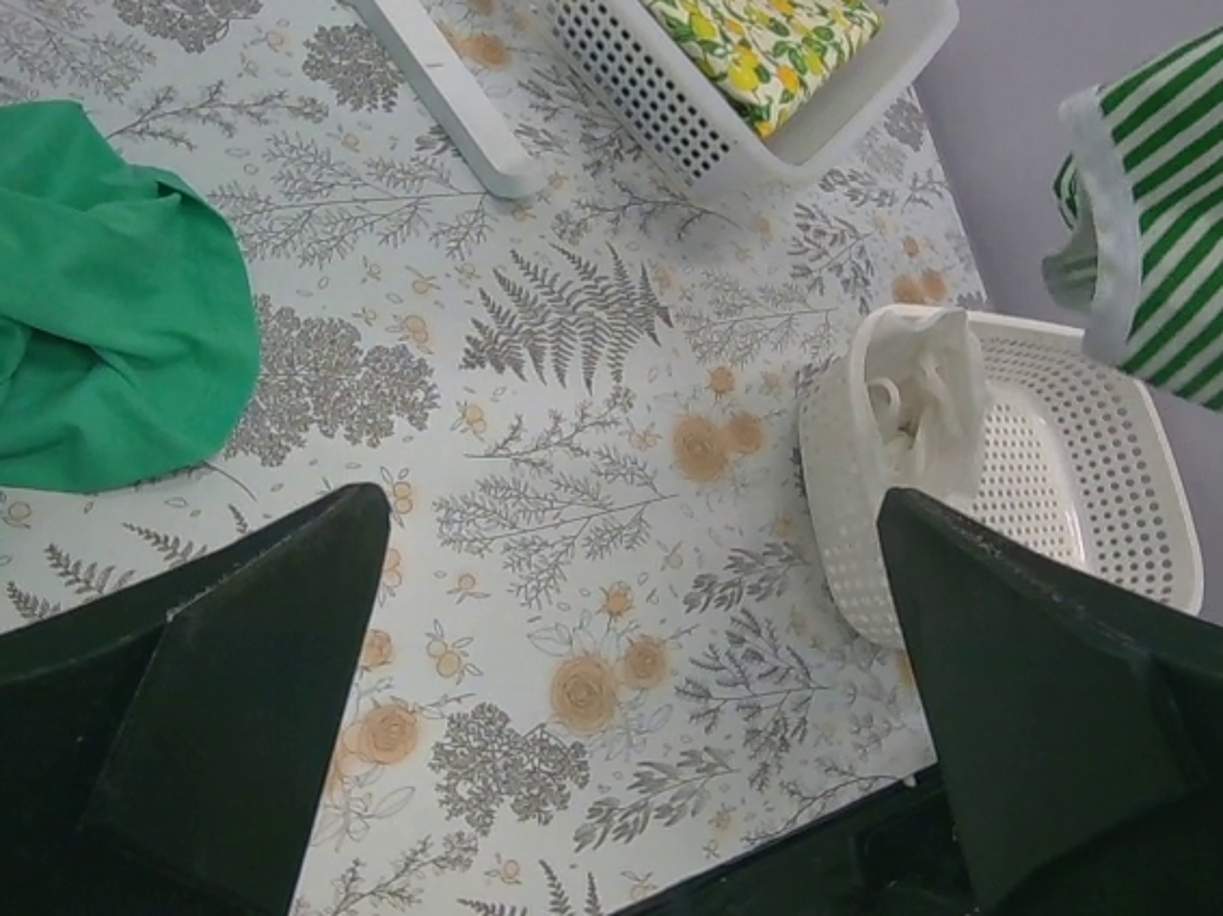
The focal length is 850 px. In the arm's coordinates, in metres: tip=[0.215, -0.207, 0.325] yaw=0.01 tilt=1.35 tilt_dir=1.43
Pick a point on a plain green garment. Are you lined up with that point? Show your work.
Plain green garment: pixel (111, 331)
Spot straight below the gripper: (272, 679)
Gap right in the image ≈ -0.097 m
Gap up in the image ≈ 0.135 m
Image right, in the arm's axes = (cos(yaw), sin(yaw)) = (cos(0.01), sin(0.01)) = (1.000, 0.010)
Image up, in the arm's axes = (-sin(yaw), cos(yaw)) = (-0.010, 1.000)
Move = gap right · image right + gap up · image up = -0.097 · (1.000, 0.010) + 0.135 · (-0.010, 1.000) = (-0.098, 0.134) m
Goal = tip + move = (0.215, -0.207) + (-0.098, 0.134) = (0.117, -0.073) m
Length of the move = √((-0.098)² + 0.134²) = 0.166 m
Lined up (within 0.02 m)? 0.166 ≥ 0.02, so no
